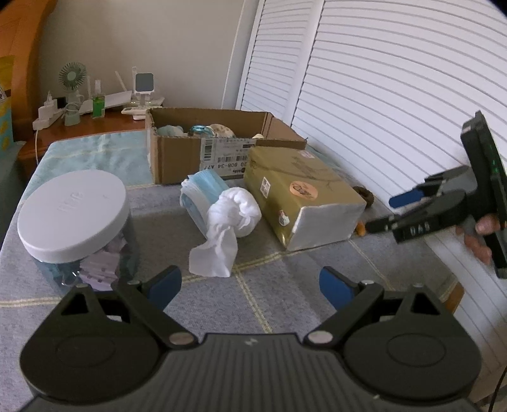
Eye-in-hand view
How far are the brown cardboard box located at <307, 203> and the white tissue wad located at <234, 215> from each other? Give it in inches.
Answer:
2.6 inches
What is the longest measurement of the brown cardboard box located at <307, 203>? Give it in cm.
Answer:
15.7 centimeters
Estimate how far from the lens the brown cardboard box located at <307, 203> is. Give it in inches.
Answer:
8.4 inches
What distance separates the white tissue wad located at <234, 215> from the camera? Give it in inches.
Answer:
8.1 inches
